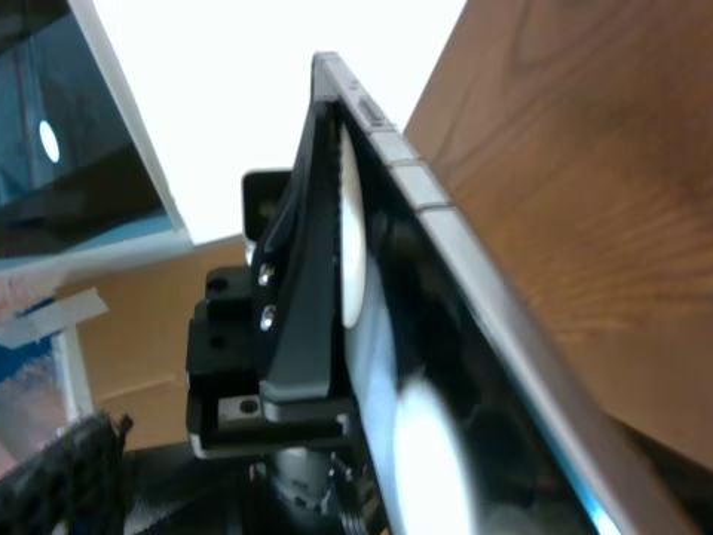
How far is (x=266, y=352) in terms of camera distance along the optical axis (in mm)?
133

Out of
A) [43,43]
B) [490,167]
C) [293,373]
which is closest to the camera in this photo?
[293,373]

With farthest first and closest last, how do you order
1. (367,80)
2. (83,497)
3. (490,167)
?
(367,80)
(490,167)
(83,497)

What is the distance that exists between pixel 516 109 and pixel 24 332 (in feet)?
2.60

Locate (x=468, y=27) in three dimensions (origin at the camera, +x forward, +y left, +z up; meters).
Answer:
(0.506, -0.114, 0.247)

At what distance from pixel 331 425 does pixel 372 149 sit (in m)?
0.09

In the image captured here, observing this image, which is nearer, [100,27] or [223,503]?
[223,503]

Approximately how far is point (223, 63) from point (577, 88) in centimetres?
32.1

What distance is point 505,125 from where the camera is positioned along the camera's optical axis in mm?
493

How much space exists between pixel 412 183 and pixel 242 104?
50.5 centimetres

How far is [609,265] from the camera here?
415 mm

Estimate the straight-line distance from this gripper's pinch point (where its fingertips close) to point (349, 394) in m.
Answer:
0.04

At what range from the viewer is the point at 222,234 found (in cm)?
86.1

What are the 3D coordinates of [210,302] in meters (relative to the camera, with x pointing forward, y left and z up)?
(0.169, 0.053, -0.012)

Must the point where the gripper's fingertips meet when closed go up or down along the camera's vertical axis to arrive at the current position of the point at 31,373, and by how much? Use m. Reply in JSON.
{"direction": "down", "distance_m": 0.137}

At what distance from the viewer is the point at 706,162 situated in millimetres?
319

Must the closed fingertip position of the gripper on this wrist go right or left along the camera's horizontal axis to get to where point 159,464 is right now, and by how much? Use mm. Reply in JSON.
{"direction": "left", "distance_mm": 73}

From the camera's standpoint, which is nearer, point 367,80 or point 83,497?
point 83,497

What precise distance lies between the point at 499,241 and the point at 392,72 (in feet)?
0.76

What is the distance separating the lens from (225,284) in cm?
17.6

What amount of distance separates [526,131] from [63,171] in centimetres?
56.1

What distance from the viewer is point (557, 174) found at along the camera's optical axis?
44.4cm

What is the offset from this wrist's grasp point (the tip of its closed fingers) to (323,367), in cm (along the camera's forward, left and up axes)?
(3.9, 0.0, 0.7)

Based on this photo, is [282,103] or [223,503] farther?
[282,103]

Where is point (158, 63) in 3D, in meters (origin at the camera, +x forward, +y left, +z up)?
(0.444, 0.191, 0.196)

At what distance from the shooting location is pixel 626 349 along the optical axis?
1.383ft

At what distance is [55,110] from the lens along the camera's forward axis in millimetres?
495
